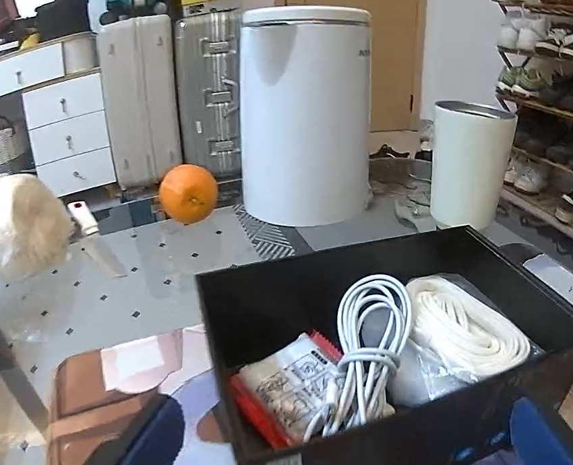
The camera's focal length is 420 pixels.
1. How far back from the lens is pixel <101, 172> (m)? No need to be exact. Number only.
1.63
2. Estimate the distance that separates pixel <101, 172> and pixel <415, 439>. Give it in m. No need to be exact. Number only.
1.75
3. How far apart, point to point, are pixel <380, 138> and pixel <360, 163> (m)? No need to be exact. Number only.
2.04
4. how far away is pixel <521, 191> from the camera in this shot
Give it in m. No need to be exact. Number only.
1.64
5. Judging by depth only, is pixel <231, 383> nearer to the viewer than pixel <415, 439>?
No.
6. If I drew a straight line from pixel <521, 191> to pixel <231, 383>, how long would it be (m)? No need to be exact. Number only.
1.80
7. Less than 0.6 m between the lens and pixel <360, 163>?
Yes.
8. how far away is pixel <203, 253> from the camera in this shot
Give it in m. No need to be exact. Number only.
0.39
